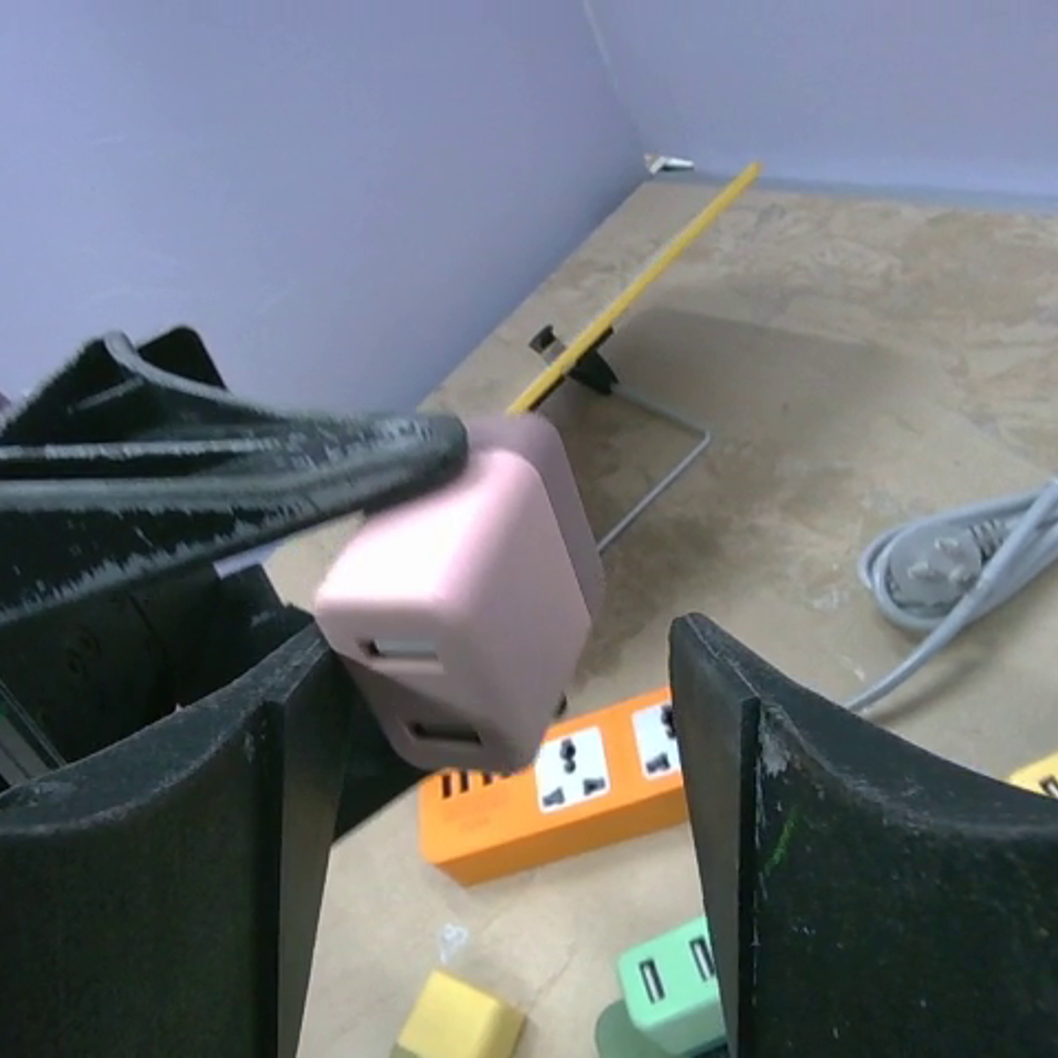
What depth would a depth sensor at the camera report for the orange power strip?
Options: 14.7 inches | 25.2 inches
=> 14.7 inches
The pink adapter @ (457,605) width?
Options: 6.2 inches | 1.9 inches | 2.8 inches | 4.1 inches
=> 1.9 inches
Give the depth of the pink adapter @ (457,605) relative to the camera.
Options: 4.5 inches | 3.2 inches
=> 4.5 inches
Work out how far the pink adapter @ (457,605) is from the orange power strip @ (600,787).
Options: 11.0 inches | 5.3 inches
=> 11.0 inches
